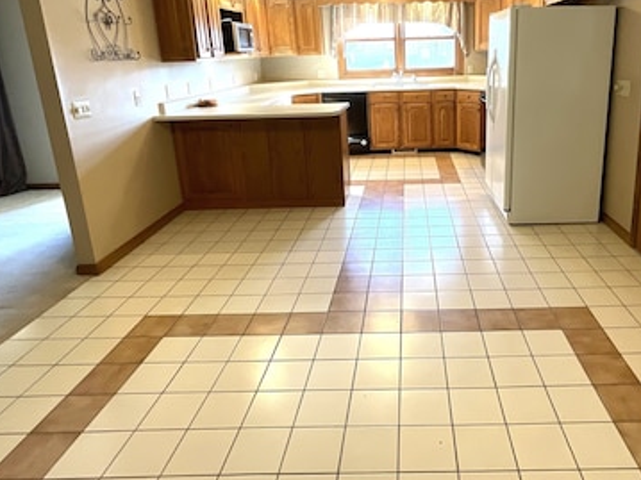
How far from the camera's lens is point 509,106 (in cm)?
322

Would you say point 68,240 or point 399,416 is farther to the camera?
point 68,240

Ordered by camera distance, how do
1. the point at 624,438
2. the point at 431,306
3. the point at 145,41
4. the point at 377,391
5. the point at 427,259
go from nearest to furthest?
the point at 624,438
the point at 377,391
the point at 431,306
the point at 427,259
the point at 145,41

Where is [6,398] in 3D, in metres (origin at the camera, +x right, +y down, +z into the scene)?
(-1.31, 0.64, 2.43)

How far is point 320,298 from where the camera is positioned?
2857 millimetres

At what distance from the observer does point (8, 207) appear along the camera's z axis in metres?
5.31

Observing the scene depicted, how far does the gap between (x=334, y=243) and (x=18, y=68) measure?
4.22 m

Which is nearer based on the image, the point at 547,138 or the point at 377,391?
the point at 377,391

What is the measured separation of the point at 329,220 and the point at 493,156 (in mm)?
1579

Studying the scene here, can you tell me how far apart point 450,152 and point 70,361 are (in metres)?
4.85

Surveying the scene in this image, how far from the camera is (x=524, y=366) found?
6.83ft

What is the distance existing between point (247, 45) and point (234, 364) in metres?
3.77

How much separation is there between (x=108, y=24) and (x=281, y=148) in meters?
1.62

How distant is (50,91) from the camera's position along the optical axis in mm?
3081

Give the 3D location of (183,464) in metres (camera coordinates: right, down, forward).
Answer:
(-0.45, 0.77, 1.91)

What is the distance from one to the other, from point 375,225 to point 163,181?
1.94 metres

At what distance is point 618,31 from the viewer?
2.87 m

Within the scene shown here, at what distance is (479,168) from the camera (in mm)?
5206

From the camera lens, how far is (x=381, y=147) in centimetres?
619

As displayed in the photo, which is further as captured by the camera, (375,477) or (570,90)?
(570,90)

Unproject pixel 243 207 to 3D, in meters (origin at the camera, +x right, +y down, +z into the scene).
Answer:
(-0.67, -0.35, 4.61)

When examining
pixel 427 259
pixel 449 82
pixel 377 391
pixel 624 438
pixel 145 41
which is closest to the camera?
pixel 624 438

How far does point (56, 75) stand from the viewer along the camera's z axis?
10.0ft
